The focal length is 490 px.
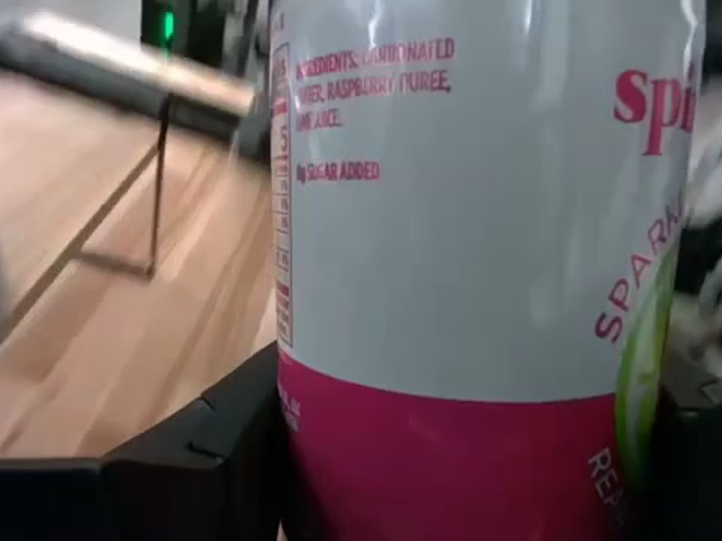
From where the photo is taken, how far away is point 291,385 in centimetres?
7.8

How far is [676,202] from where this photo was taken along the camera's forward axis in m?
0.065

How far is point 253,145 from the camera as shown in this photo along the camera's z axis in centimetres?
62.2

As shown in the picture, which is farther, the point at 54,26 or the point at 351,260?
the point at 54,26

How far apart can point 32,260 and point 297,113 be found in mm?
232

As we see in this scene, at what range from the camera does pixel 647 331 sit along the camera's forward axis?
0.216 feet

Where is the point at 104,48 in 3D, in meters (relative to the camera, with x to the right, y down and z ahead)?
(-0.363, -0.314, 0.688)

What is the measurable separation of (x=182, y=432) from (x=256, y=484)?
1.6 centimetres

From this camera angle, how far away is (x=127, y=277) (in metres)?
0.438

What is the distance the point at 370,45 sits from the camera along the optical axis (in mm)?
61

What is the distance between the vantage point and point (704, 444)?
0.064 m

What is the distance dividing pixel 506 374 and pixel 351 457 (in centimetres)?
2.5

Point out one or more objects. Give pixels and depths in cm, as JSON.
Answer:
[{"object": "can", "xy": [483, 257], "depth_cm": 6.0}]

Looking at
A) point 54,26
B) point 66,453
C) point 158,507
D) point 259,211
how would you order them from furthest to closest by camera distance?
1. point 54,26
2. point 259,211
3. point 66,453
4. point 158,507

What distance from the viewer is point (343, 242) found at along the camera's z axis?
6.6 cm

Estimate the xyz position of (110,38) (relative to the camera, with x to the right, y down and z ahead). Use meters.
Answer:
(-0.370, -0.343, 0.717)

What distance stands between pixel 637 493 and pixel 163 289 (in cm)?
43.1

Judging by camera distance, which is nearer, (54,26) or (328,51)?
(328,51)
